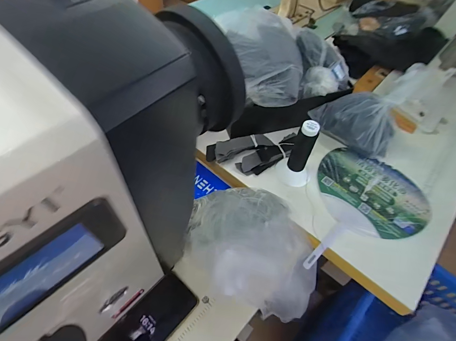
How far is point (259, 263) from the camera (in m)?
0.425
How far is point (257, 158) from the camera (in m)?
0.590
